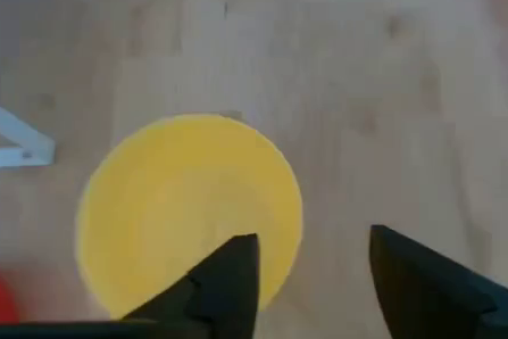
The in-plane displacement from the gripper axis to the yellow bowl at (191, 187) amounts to 6 cm left and 3 cm down.
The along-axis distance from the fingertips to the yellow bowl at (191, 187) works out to 12 cm.
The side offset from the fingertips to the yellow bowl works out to 6 cm left.
